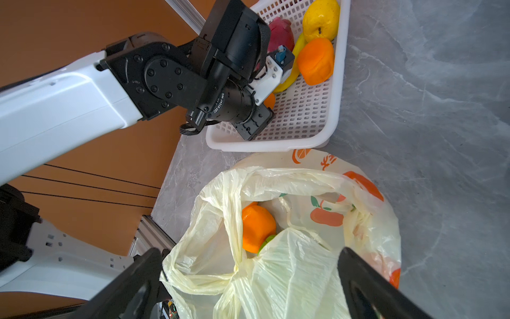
How far away from the fingertips is the twist near (x=239, y=269)?
[1] 21.3cm
[2] 12.5cm
[2]
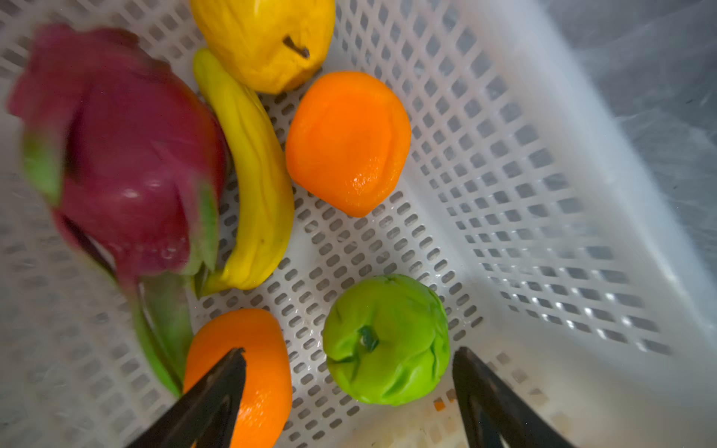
How far away from the fingertips is the green fruit?
[1] 8.6cm
[2] 6.1cm
[3] 4.2cm
[3]
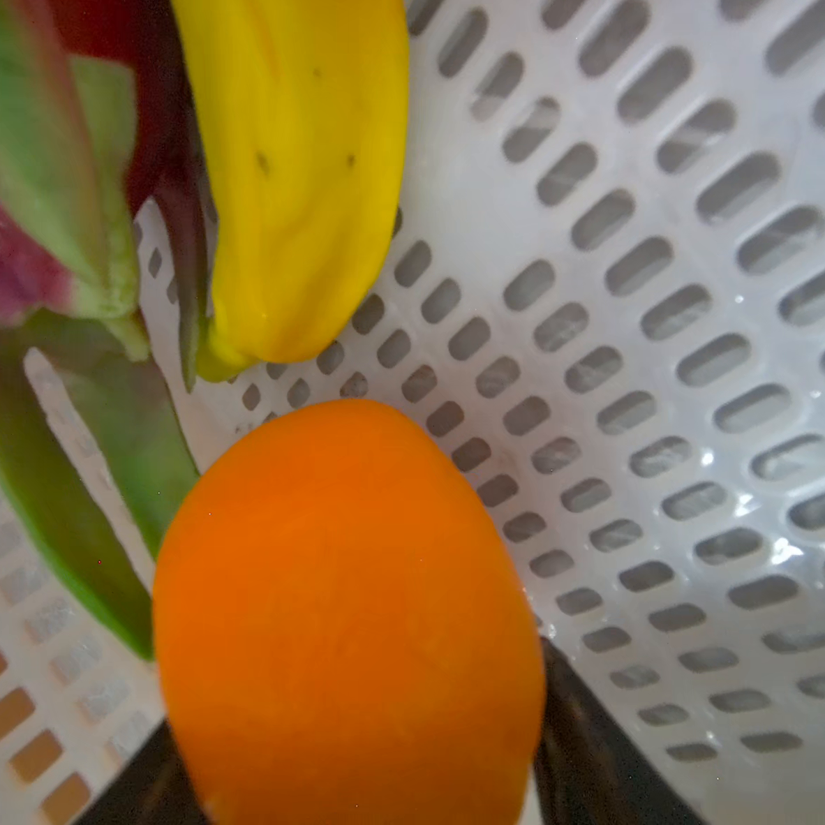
How far away from the fingertips is the banana near (x=300, y=169)?
[1] 14.3cm
[2] 8.7cm
[2]
